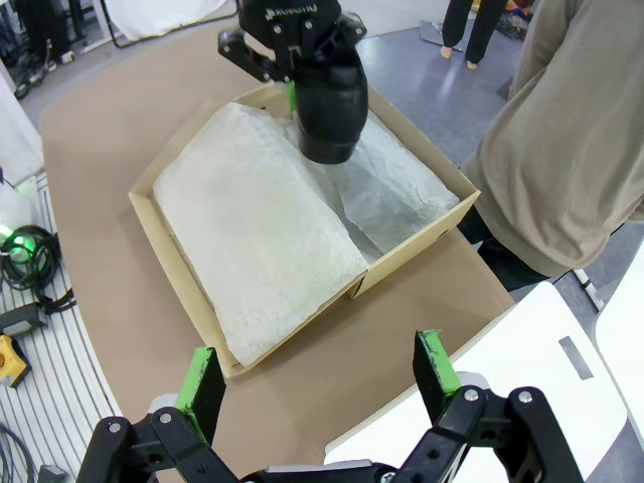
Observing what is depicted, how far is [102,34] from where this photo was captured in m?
2.128

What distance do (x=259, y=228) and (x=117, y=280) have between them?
250 millimetres

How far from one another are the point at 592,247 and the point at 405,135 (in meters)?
0.404

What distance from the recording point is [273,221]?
0.458 meters

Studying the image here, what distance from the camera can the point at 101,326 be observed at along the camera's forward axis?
0.469 metres

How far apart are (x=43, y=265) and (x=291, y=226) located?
593mm

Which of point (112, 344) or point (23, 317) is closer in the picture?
point (112, 344)

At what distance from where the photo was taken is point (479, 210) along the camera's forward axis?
2.379ft

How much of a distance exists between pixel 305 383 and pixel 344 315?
0.111 metres

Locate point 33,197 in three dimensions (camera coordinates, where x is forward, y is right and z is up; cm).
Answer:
(69.2, -71.1, 12.6)

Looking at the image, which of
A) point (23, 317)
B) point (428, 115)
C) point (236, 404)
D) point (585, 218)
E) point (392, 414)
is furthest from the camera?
point (428, 115)

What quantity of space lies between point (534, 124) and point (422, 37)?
2.394m

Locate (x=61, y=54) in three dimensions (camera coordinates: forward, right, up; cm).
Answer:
(193.5, -194.3, 144.5)

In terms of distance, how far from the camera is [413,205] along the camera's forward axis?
1.658ft

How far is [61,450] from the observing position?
0.480 meters

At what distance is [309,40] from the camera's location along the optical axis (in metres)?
0.265

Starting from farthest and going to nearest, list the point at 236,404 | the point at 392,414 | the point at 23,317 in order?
the point at 23,317 → the point at 236,404 → the point at 392,414

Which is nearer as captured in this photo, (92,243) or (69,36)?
(92,243)

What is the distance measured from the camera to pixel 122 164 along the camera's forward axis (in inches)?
23.30

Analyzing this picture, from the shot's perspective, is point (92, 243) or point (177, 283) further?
point (92, 243)

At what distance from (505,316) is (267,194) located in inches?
12.94

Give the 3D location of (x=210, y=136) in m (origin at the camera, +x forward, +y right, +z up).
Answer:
(0.508, -0.166, 0.167)

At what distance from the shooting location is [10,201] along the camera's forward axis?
1.934 ft
